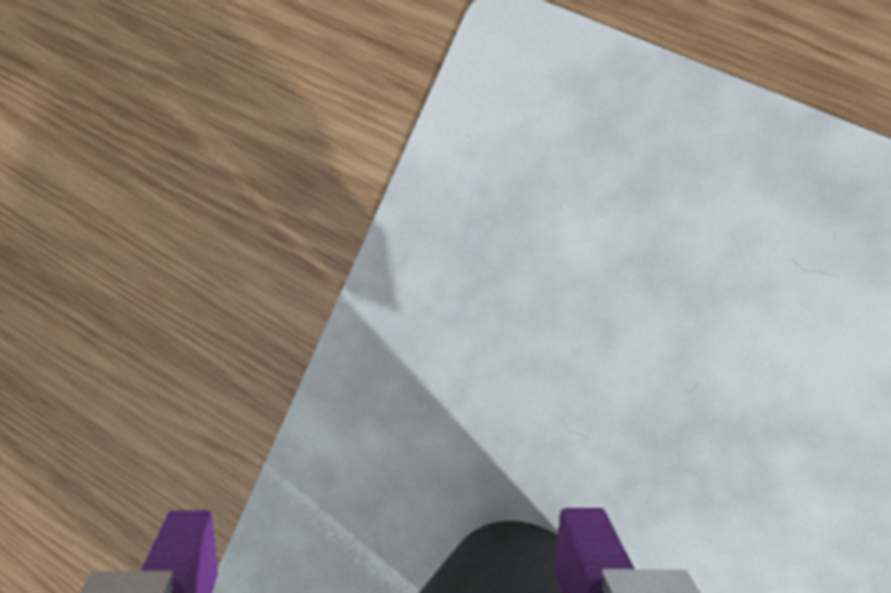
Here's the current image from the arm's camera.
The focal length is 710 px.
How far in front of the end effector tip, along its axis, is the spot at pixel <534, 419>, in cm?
4.7 centimetres along the approach axis.
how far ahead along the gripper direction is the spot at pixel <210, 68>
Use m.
Estimated 0.099 metres.
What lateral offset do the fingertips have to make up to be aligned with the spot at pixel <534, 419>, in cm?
Close to 4.5 centimetres to the right.
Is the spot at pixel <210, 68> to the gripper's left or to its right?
left
